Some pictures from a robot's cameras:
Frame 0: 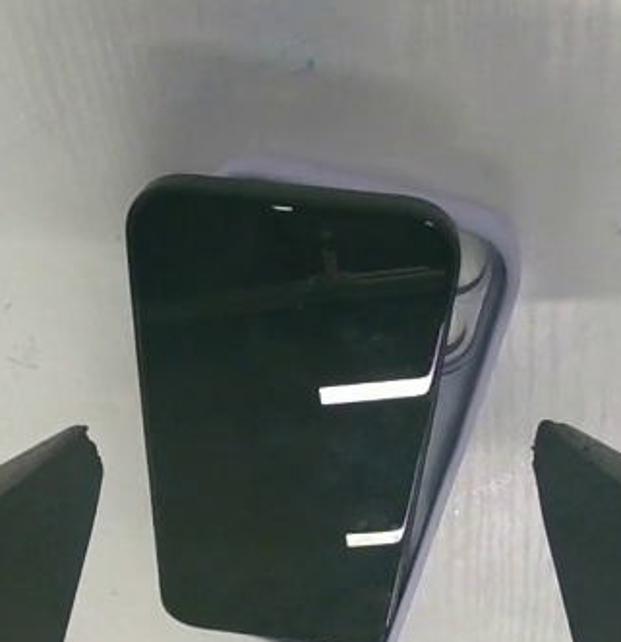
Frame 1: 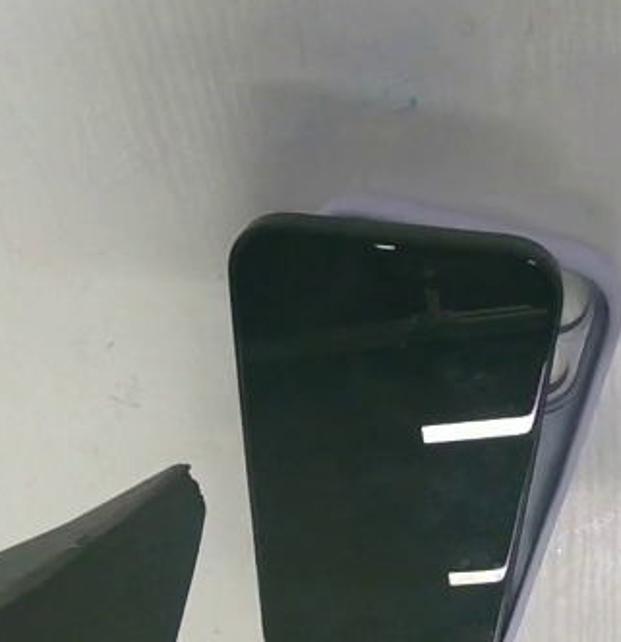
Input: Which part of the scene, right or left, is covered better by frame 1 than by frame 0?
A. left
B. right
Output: A.
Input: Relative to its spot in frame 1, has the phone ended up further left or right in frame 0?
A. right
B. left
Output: B.
